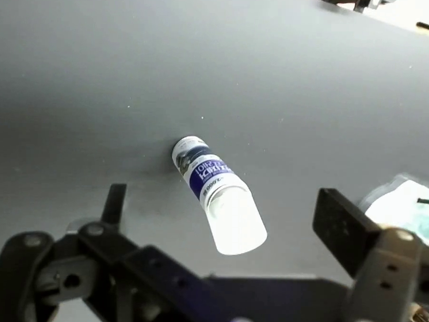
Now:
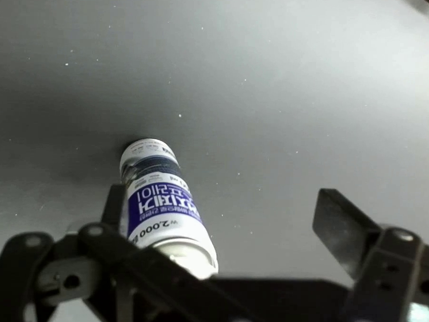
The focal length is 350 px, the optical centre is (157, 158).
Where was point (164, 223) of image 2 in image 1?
[217, 178]
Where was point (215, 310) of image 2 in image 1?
on the gripper
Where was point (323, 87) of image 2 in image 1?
[287, 73]
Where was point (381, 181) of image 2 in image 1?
[344, 121]
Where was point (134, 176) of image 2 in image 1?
[188, 160]
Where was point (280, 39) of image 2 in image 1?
[252, 52]
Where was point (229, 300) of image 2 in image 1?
on the gripper
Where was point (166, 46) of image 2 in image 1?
[184, 77]
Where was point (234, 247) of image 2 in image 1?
[258, 192]
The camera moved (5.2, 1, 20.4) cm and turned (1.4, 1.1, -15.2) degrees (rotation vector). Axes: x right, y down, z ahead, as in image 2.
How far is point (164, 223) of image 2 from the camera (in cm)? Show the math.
Match in image 1: (217, 178)
Lens distortion: small
Without the rotation = (217, 178) rotated by (-1.4, -1.1, 15.2) degrees = (202, 201)
Disparity in x = 202 - 164 = 38 px
Pixels from centre = 202 - 157 = 45 px
Depth = (focal length × move right - pixels from centre × move ahead) / disparity = (350 × 5.2 - 45 × 20.4) / 38 = (1820 - 918) / 38 = 902 / 38 = 23.7 cm
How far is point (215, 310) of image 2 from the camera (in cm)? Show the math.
Match in image 1: it moves with the camera, so can't triangulate
Depth by eye ≈ 7.3 cm
